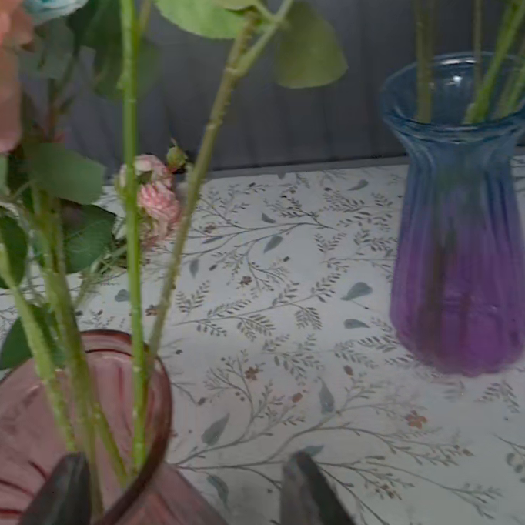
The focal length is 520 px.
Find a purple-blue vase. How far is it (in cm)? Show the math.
Pixel: (461, 283)
Edges: (446, 372), (466, 55)
Size in pixels = √((466 - 446)² + (372 - 55)²) = 318 px
True size ≈ 22.6 cm
Distance = focal length × true size / size in pixels = 520 × 22.6 / 318 = 37.0 cm
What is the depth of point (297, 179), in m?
0.691
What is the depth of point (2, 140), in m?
0.162
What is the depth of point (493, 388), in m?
0.401
